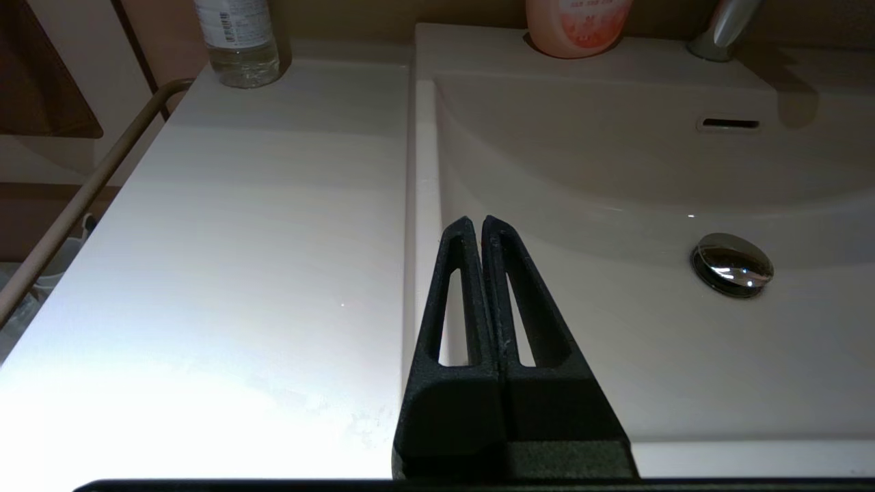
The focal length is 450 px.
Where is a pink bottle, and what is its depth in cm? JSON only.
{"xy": [575, 26], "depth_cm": 40.2}
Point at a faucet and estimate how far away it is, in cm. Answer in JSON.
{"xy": [712, 45], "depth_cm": 44.1}
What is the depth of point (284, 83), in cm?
47.0
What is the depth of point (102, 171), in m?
0.397
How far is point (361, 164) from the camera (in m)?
0.389
